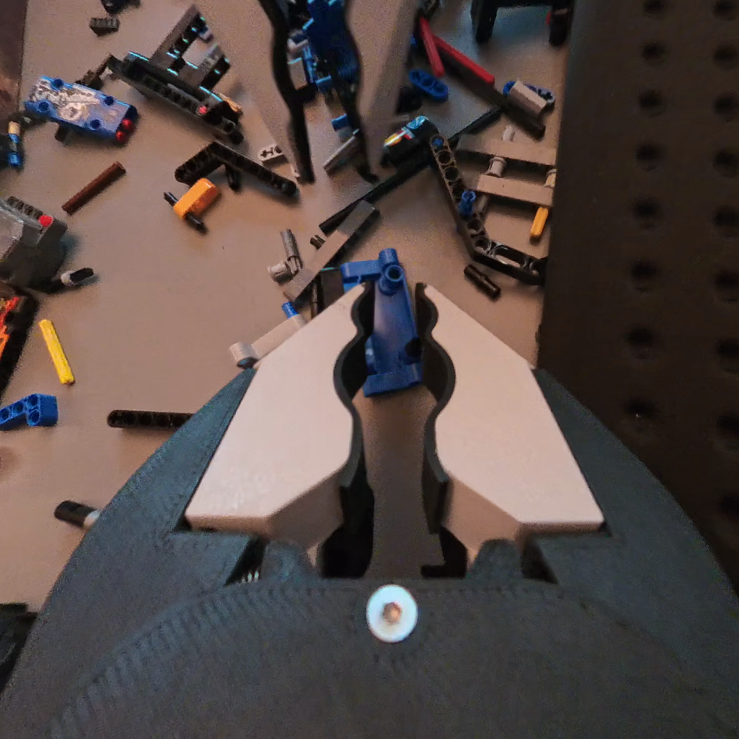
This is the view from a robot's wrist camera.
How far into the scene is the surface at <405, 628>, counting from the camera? 52 mm
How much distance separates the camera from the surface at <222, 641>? 51 mm
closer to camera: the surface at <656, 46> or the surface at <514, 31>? The surface at <656, 46>
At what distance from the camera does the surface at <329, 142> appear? 190 mm
